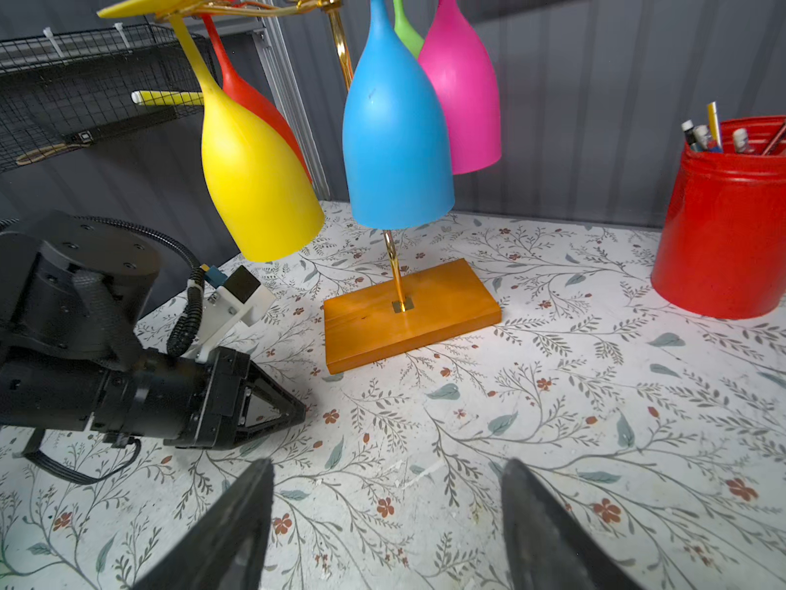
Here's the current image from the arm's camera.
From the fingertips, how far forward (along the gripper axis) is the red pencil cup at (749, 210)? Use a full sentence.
Along the gripper's pointing direction, the red pencil cup at (749, 210) lies ahead of the fingertips by 21.2 cm.
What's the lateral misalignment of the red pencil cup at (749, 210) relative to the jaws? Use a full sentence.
With respect to the gripper tips, the lateral displacement of the red pencil cup at (749, 210) is 31.1 cm to the right.
